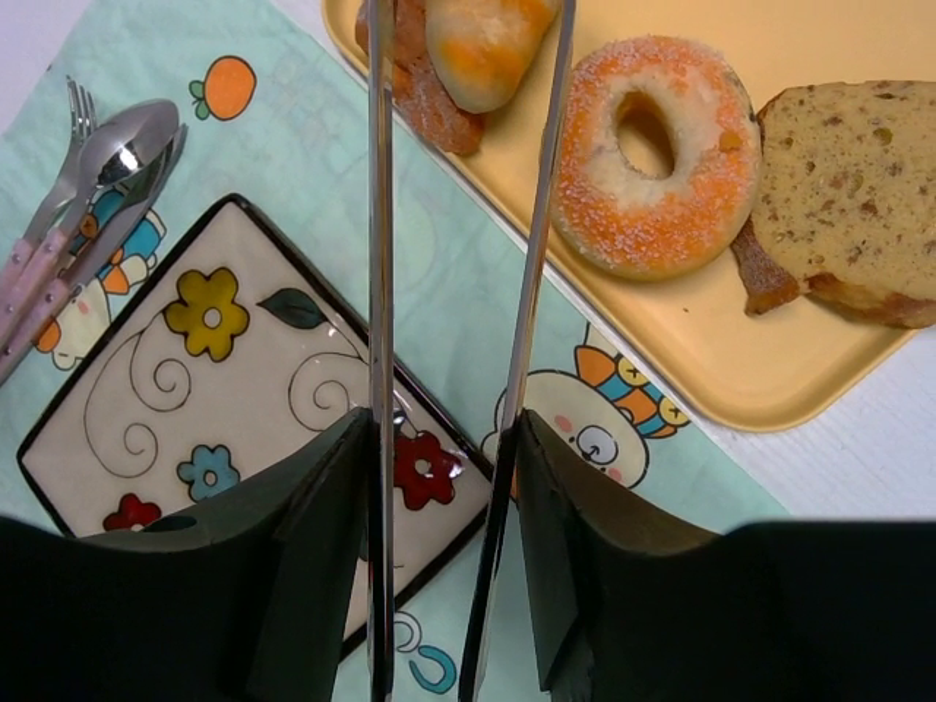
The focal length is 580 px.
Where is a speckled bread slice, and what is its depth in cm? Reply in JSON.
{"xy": [840, 230], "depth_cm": 21.1}
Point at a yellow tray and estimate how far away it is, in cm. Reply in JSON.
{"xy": [765, 373], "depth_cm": 24.2}
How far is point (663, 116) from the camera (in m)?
0.22
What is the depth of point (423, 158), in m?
0.28
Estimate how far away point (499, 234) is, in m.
0.27
